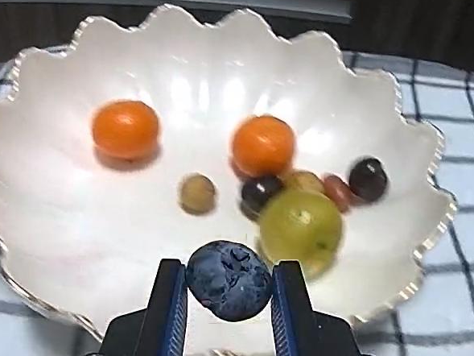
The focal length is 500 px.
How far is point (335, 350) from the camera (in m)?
0.09
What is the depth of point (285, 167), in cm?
32.3
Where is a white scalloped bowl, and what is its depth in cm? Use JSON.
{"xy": [42, 167], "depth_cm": 29.8}
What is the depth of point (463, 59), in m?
0.75
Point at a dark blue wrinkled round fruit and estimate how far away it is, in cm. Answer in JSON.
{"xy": [231, 279], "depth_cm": 11.6}
